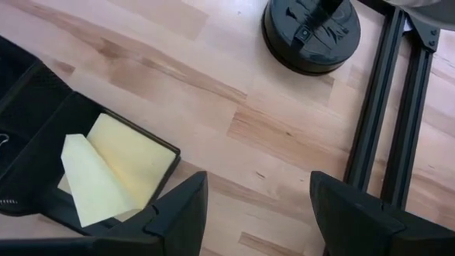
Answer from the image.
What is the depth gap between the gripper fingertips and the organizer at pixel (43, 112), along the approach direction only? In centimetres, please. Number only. 8.9
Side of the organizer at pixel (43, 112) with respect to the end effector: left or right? left
